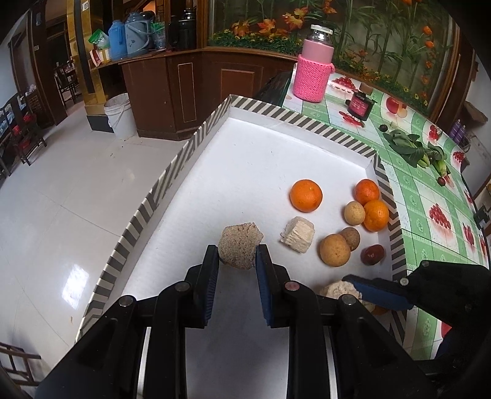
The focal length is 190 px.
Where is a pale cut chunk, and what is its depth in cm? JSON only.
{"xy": [297, 234], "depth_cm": 13.3}
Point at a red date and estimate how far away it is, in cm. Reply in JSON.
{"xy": [372, 254], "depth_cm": 13.8}
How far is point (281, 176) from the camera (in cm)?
19.5
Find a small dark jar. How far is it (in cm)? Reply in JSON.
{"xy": [359, 106], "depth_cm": 33.0}
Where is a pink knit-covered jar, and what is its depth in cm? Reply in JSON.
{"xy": [313, 74], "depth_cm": 30.7}
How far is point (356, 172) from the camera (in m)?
0.222
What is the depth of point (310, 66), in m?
0.295
